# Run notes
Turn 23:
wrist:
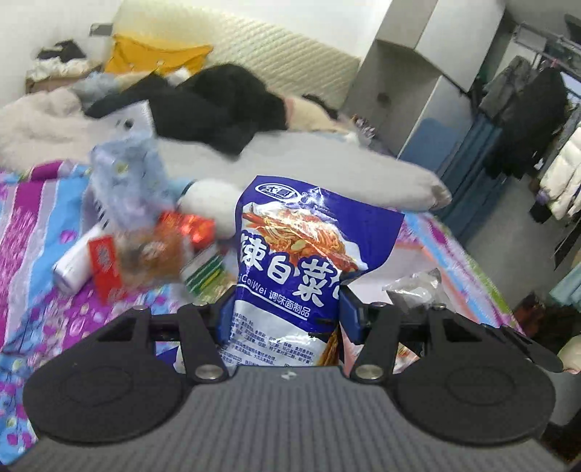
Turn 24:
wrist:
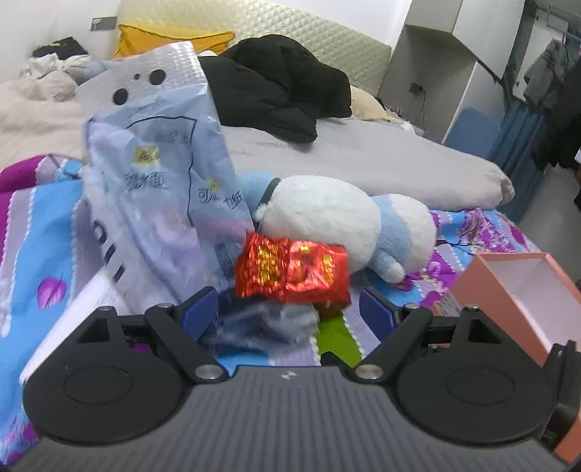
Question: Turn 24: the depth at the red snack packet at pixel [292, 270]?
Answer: 230 millimetres

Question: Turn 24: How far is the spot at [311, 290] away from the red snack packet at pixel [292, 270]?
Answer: 23 millimetres

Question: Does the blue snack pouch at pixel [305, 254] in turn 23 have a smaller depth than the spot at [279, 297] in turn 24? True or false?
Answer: True

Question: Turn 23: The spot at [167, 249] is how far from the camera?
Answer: 410 millimetres

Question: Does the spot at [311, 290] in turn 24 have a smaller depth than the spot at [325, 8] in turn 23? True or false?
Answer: True

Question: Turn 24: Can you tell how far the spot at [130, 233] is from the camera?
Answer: 171 millimetres

